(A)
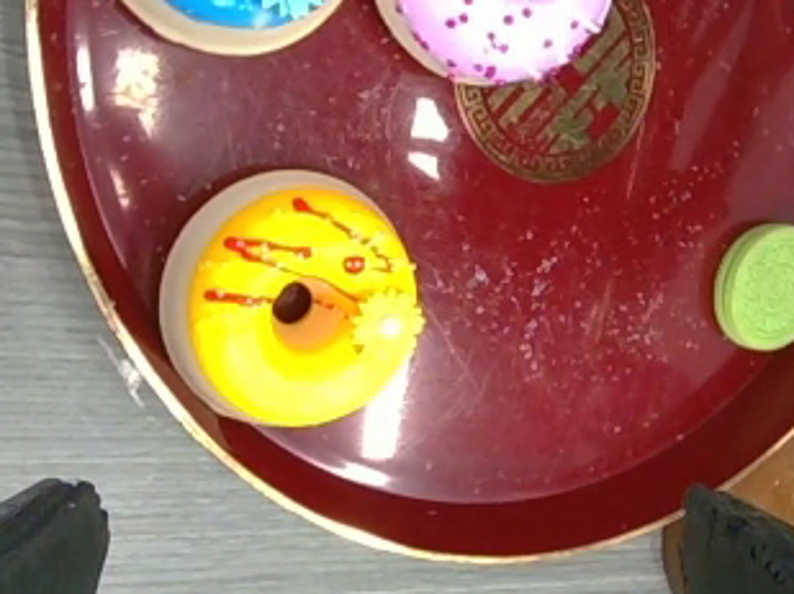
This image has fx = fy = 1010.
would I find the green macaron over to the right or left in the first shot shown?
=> right
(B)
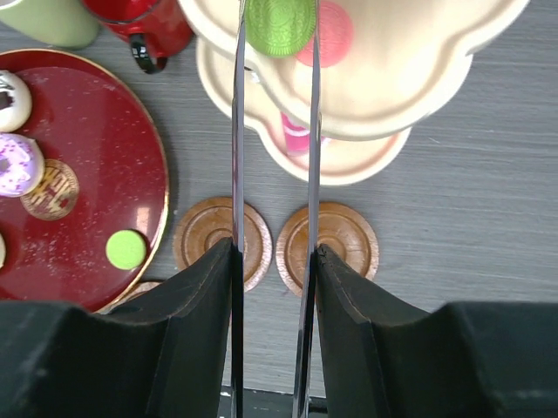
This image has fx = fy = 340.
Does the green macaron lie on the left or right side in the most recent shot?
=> left
